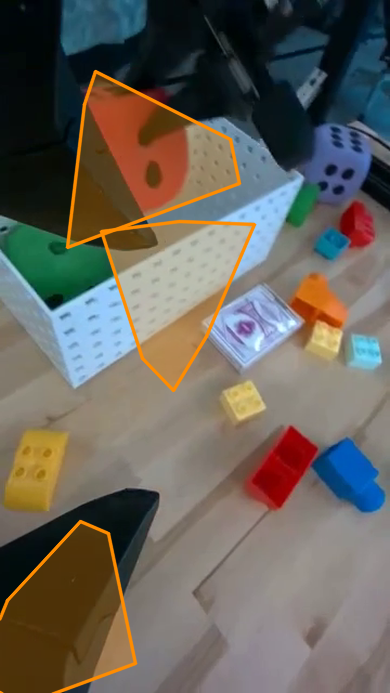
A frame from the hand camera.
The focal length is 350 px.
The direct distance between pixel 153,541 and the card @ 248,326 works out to 219 mm.
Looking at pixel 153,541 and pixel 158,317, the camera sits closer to pixel 153,541.
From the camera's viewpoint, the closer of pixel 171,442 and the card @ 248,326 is pixel 171,442.
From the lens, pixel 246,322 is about 376 mm away.
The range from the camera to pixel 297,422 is 347 mm.
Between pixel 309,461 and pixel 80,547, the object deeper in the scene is pixel 309,461.
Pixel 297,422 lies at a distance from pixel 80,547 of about 296 mm.
